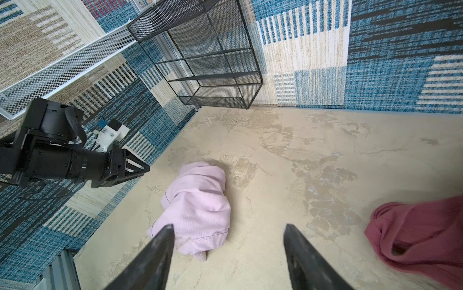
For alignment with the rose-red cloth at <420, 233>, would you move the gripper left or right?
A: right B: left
A
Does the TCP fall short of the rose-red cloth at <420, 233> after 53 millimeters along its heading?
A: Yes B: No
A
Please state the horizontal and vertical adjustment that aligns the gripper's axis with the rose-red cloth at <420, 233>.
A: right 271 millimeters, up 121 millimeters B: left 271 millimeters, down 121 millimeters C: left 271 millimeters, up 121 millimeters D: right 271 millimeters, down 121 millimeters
D
